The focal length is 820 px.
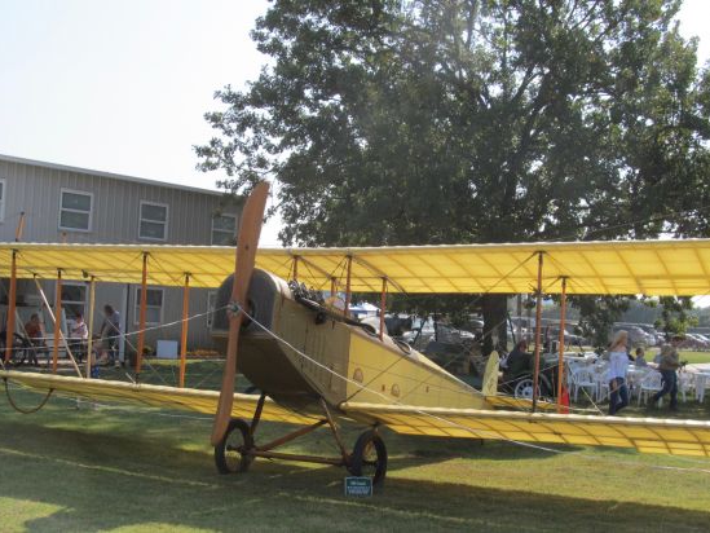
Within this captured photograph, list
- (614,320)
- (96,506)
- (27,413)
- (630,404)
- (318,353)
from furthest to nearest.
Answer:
(614,320), (630,404), (27,413), (318,353), (96,506)

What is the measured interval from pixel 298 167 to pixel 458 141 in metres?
4.11

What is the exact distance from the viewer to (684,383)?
19425mm

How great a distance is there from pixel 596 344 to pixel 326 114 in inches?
350

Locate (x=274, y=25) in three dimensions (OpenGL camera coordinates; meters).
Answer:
(-2.02, 6.08, -20.59)

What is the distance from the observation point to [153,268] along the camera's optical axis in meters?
11.1

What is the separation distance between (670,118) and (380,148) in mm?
6629

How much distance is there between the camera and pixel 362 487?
755cm

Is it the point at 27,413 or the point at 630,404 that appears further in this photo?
the point at 630,404

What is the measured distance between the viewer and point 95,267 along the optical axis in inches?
440

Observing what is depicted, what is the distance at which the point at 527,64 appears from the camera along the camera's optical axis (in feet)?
60.5

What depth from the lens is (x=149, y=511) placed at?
21.3 feet

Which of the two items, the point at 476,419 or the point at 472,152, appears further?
the point at 472,152

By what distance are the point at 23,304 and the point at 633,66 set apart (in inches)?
627

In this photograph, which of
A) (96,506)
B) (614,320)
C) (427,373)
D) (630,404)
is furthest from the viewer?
(614,320)

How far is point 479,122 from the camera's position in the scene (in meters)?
17.9

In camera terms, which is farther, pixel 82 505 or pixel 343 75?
pixel 343 75

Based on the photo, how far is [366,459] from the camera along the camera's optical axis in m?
8.72

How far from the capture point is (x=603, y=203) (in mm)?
18026

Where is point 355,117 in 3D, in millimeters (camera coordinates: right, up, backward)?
(0, 3498, -19142)

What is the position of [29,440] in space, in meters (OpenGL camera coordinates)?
(-3.88, -2.07, -9.68)

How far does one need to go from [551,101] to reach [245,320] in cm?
1326

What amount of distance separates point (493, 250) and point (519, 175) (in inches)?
413
